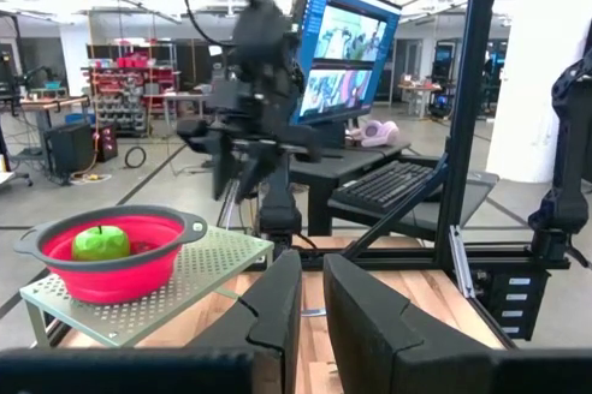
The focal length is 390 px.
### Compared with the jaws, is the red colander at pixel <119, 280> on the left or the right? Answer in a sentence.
To grasp the red colander at pixel <119, 280>, the jaws have to slide left.

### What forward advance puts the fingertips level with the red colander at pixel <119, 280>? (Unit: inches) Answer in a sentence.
The fingertips would draw even with the red colander at pixel <119, 280> after a forward move of 10.3 in.

